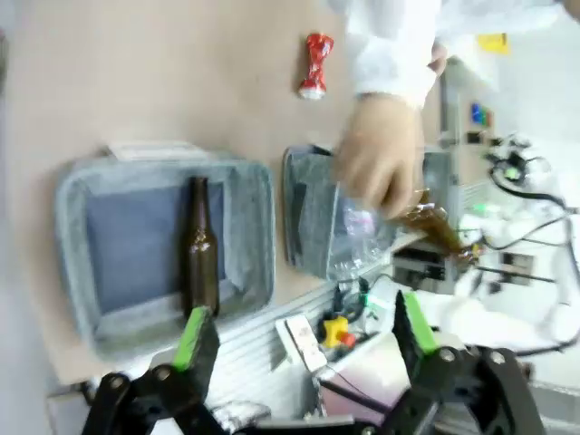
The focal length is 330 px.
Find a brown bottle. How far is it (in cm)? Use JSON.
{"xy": [202, 283], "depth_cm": 42.9}
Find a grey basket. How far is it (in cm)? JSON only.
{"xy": [120, 212], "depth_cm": 37.6}
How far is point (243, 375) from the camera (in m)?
0.745
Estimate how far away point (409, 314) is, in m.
0.120
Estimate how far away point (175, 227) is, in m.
0.437
